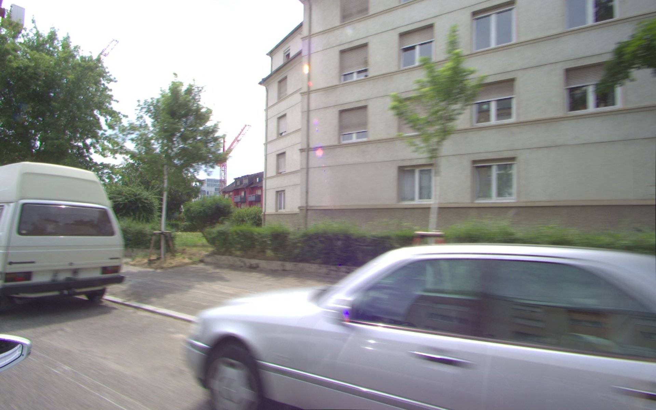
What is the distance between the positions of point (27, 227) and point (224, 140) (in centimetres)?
662

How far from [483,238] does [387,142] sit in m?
9.44

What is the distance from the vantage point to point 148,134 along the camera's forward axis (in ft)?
38.5

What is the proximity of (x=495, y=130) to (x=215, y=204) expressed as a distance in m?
12.3

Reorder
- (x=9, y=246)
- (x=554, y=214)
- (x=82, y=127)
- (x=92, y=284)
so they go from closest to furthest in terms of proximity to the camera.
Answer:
(x=9, y=246) < (x=92, y=284) < (x=554, y=214) < (x=82, y=127)

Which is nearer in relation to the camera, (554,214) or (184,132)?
(184,132)

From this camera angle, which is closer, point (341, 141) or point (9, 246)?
point (9, 246)

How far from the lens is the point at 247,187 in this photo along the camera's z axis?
7872cm

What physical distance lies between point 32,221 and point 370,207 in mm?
12609

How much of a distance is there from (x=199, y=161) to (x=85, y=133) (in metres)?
12.4

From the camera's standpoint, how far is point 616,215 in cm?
1136

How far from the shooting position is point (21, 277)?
5.15 metres

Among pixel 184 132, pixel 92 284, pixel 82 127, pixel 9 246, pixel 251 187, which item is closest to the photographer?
pixel 9 246

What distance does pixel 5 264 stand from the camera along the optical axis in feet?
16.5

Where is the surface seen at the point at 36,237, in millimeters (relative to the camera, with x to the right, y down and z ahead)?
(-4618, 402, 5311)

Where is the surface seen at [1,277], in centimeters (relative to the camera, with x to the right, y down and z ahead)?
(-488, 95, 500)

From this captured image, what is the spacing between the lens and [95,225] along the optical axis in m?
6.16

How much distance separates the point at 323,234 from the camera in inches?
360

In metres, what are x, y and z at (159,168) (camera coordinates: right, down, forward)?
(-5.92, -1.43, 11.75)

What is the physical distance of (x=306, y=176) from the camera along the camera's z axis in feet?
59.3

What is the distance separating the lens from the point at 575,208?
1194 cm

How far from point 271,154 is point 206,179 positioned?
18.5m
